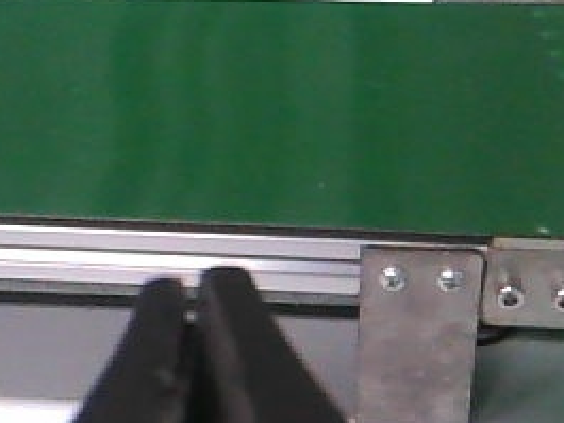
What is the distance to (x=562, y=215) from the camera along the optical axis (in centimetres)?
30.7

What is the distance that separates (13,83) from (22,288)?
3.24 inches

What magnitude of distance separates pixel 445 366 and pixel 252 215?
7.2cm

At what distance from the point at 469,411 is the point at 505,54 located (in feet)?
0.427

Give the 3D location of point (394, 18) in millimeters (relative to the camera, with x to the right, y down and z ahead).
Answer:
(44, -75, 408)

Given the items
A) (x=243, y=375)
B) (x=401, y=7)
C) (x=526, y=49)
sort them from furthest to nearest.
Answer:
(x=401, y=7) → (x=526, y=49) → (x=243, y=375)

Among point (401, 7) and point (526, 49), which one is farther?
point (401, 7)

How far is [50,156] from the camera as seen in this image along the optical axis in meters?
0.327

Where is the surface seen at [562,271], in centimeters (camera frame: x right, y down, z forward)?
(7.5, 1.5, 29.7)

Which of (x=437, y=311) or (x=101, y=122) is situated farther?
(x=101, y=122)

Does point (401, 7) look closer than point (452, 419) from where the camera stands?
No

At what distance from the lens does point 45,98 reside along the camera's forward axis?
1.162 feet

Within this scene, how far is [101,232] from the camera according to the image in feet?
0.990

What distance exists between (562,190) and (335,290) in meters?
0.073

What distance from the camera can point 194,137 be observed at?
0.338m

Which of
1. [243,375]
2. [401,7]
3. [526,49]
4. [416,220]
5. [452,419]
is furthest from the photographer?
[401,7]

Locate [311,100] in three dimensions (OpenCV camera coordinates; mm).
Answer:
(10, -37, 356)

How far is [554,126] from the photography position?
1.136 feet

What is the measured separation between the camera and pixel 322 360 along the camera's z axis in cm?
35.4

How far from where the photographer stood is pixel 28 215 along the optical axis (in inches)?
11.91

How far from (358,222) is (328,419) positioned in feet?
0.719

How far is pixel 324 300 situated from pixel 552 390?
8.7 cm

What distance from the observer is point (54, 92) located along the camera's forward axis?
358 millimetres
